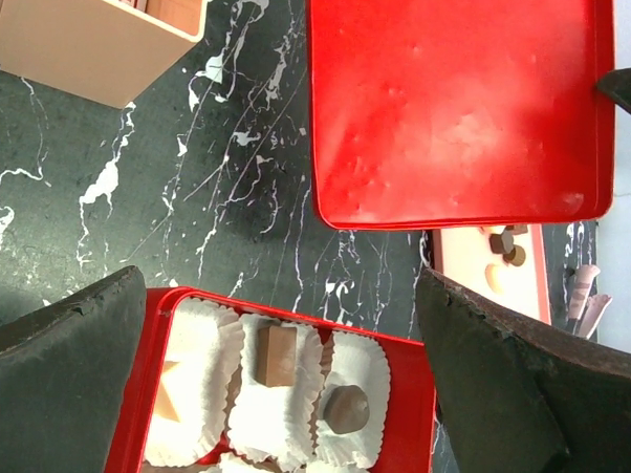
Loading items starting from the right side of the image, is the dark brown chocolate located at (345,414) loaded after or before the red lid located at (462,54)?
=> after
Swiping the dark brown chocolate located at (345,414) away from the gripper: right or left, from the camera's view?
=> right
